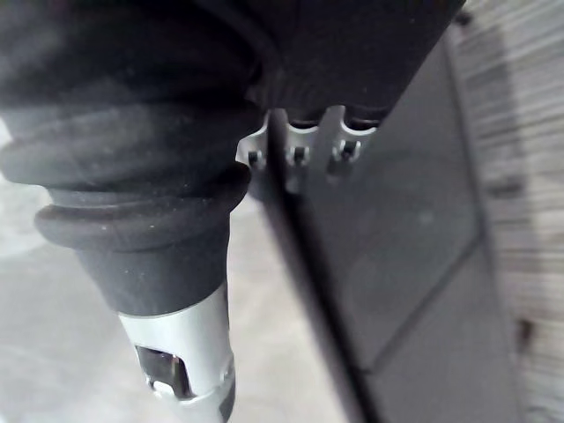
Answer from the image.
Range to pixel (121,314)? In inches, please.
I'd say 2.7 inches.
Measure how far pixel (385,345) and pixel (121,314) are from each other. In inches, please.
Roughly 6.8 inches.
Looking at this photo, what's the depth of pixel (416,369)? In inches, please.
Roughly 8.0 inches.
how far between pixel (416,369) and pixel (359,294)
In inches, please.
It's about 3.7 inches.
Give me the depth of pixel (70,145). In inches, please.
I'd estimate 1.7 inches.
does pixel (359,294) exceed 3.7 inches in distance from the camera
Yep
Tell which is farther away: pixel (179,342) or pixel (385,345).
Pixel (385,345), it's more distant.
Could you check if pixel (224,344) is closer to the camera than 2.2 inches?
Nope
